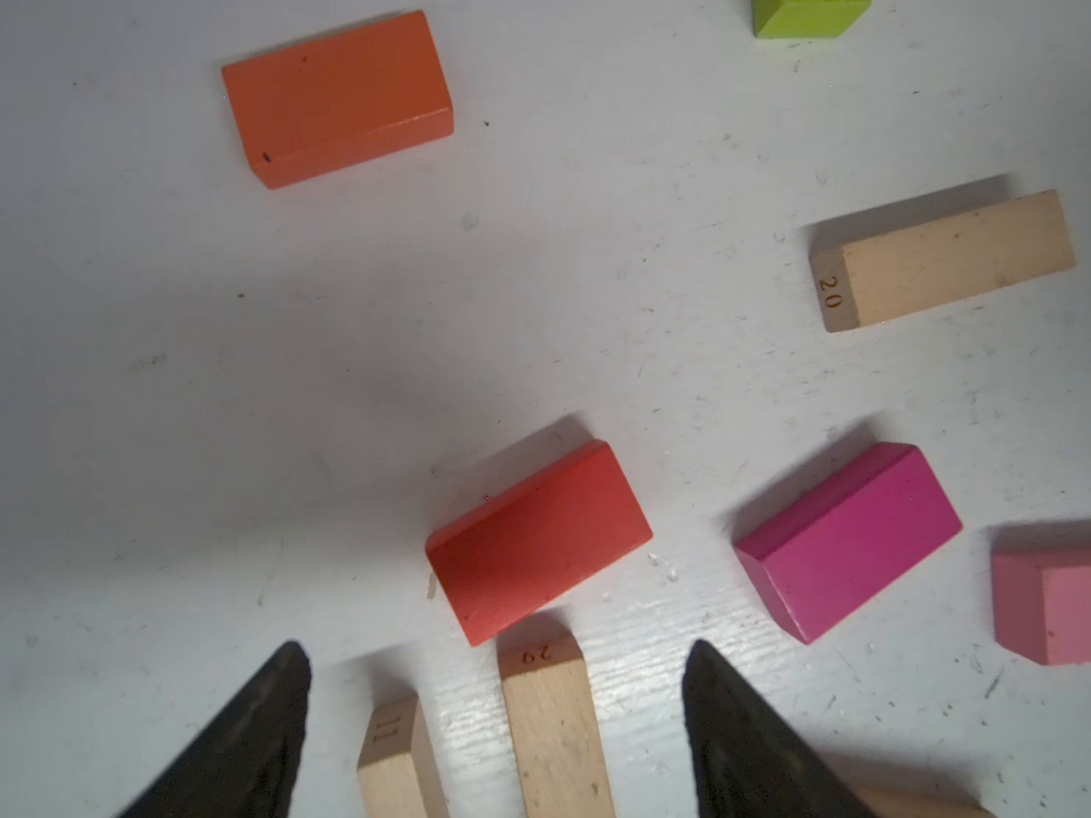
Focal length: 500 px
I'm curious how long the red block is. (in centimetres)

6.0 centimetres

